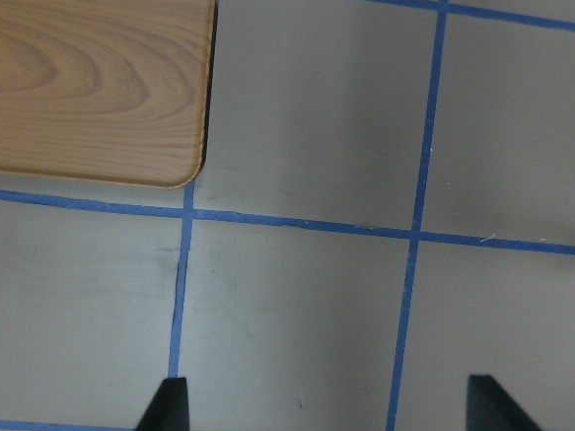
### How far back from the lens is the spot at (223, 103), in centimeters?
46.5 centimeters.

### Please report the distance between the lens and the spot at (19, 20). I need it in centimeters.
44.3 centimeters.

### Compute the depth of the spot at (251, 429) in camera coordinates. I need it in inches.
19.3 inches.

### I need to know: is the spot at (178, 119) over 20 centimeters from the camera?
Yes.

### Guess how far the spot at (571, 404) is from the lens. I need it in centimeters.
51.9 centimeters.

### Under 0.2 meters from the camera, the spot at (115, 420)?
No.

